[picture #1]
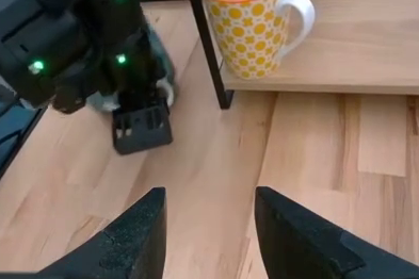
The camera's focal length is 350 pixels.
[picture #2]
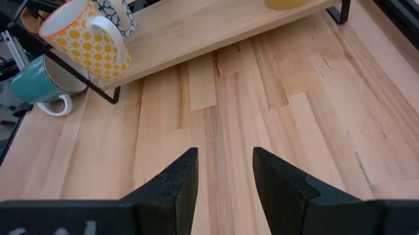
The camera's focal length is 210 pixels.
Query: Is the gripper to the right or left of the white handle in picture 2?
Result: right
